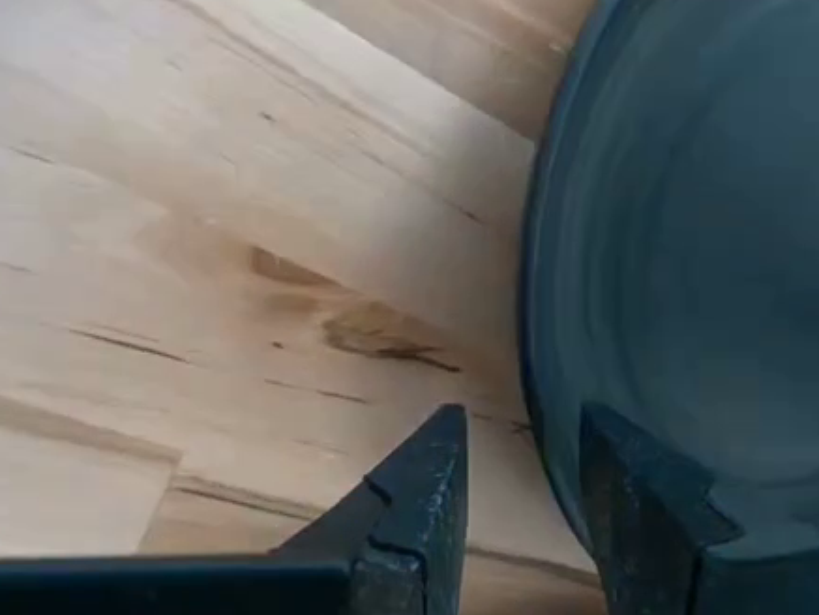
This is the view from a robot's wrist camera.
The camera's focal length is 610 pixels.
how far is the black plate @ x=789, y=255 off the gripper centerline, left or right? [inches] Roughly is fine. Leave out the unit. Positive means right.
+3
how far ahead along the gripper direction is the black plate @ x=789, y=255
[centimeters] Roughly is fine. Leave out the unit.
5
